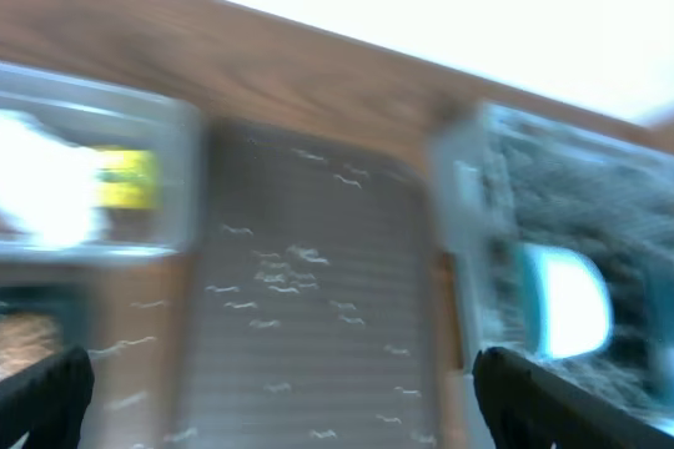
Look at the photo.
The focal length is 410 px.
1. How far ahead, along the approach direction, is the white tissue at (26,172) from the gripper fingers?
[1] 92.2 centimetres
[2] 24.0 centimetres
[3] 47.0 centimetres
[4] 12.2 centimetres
2
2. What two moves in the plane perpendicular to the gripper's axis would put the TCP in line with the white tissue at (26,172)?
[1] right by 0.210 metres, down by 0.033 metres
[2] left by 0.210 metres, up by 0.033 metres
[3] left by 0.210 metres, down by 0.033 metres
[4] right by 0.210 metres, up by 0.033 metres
3
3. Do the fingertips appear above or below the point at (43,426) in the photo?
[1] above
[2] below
1
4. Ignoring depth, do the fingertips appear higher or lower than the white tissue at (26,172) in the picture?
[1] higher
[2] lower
2
